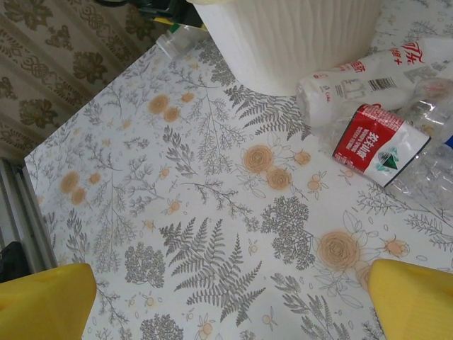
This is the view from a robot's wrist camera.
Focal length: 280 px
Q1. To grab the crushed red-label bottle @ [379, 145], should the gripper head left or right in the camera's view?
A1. right

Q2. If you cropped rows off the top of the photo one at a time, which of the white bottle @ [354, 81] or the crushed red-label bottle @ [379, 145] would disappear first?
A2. the white bottle

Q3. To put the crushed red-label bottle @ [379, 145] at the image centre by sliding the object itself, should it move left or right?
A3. left

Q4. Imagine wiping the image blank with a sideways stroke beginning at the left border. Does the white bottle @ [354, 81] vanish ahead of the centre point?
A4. no

